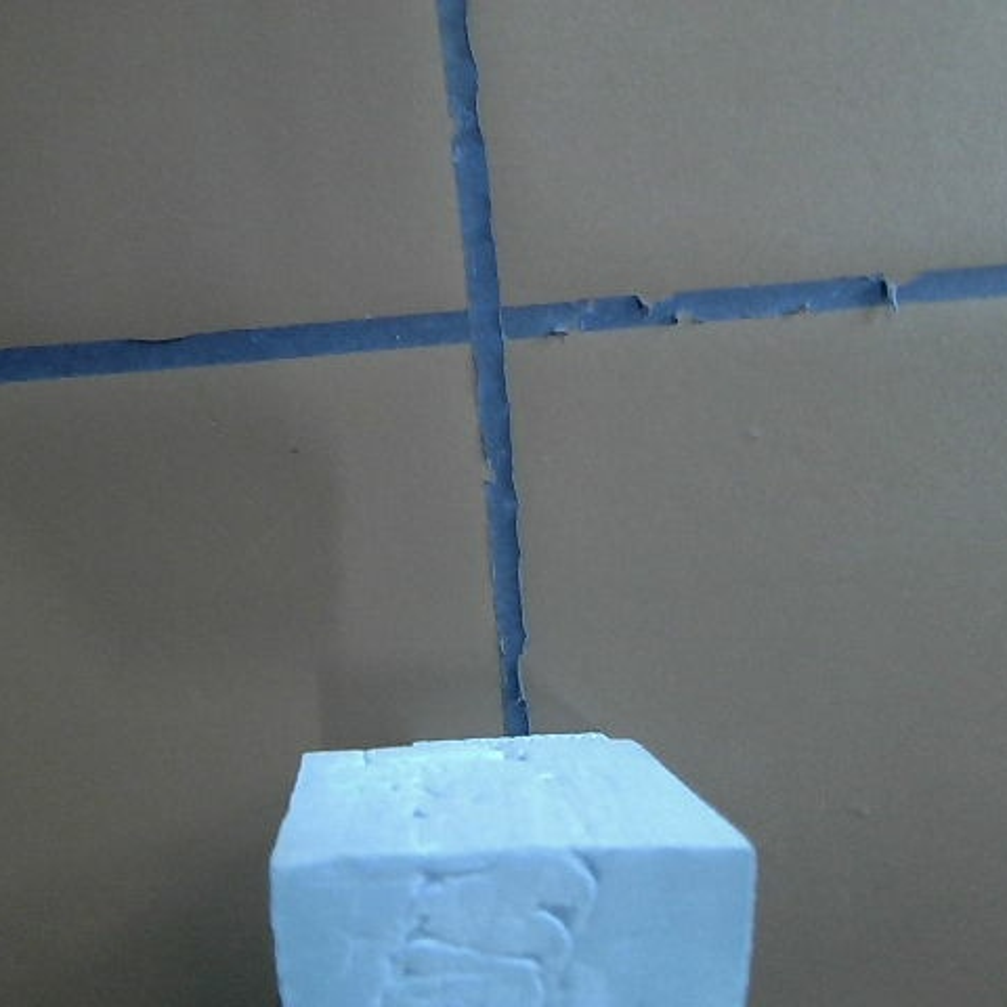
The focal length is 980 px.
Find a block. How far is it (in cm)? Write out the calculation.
Location: (544, 869)
Opposite edges: (271, 870), (754, 870)
Apparent span = 754 - 271 = 483 px
Physical span ≈ 8.3 cm
Distance from the camera = focal length * physical span / apparent span = 980 * 8.3 / 483 = 16.8 cm
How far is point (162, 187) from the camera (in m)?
0.283
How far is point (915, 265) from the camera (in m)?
0.303
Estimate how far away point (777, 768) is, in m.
0.309
